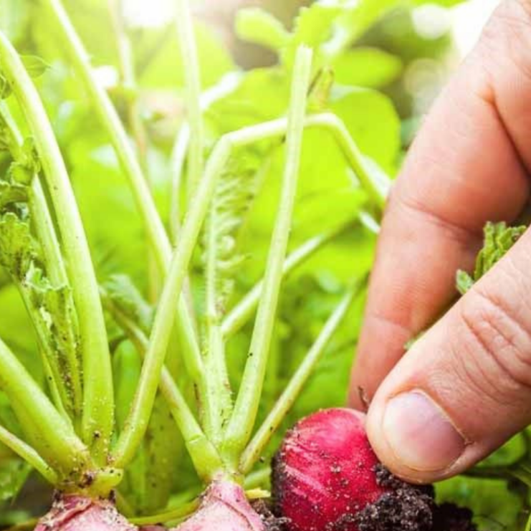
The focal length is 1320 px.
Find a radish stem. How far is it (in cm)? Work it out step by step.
Location: (272, 269)
Edge pixels: (237, 457), (307, 49)
Size in the image = √((307 - 237)² + (457 - 49)²) = 414 px
Actual size ≈ 7.9 cm
Depth = focal length · actual size / size in the image = 1320 · 7.9 / 414 = 25.2 cm
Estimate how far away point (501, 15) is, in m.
0.278
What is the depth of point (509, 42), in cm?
27.6
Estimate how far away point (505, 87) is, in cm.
27.8
